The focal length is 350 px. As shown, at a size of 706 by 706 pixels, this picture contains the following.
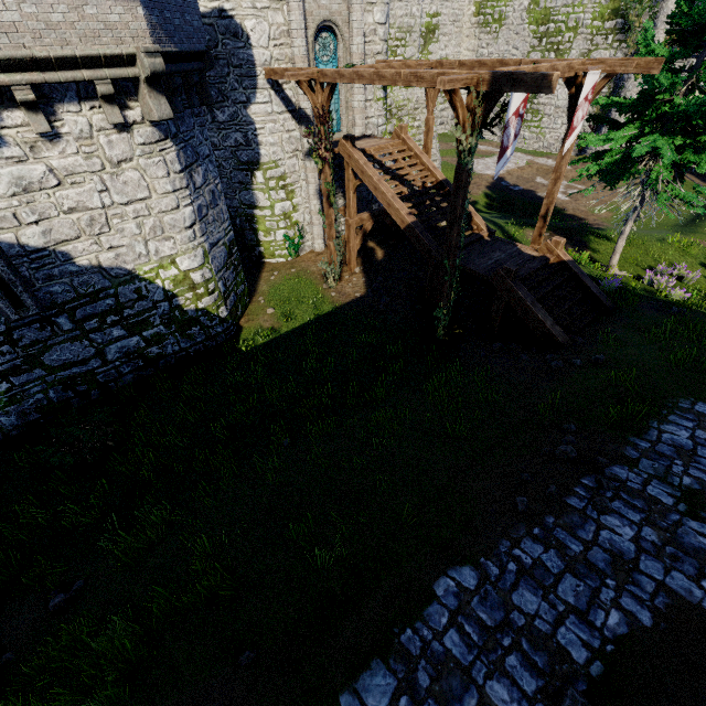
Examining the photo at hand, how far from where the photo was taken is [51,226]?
8727 millimetres

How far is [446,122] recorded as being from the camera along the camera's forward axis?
115 ft

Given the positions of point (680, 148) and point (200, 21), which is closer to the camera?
point (200, 21)

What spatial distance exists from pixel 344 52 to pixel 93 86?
11.2 m

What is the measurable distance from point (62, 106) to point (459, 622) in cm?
1233

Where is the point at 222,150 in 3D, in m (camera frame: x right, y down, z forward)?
(-5.64, -8.73, 15.23)

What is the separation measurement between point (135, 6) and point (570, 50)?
3396cm

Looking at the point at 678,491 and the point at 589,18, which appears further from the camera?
the point at 589,18

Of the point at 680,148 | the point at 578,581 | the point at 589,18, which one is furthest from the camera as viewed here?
the point at 589,18

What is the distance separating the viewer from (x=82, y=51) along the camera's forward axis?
23.9ft

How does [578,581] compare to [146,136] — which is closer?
[578,581]

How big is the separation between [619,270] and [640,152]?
18.9ft

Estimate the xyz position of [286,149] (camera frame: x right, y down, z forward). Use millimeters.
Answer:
(-2947, -8986, 15586)

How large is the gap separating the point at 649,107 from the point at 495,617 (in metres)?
16.1

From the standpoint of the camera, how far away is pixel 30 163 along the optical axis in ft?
26.1

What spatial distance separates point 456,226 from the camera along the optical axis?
9.92m

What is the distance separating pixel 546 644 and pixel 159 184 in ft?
40.9

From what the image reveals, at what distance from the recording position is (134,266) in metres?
10.3

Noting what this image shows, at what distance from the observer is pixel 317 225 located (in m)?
18.0

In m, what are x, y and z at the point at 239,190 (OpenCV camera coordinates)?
(-5.21, -7.49, 16.25)

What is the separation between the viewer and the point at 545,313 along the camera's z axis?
10805 millimetres

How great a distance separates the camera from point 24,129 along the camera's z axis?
7664mm

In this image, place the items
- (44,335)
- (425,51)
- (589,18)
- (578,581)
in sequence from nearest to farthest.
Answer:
1. (578,581)
2. (44,335)
3. (589,18)
4. (425,51)
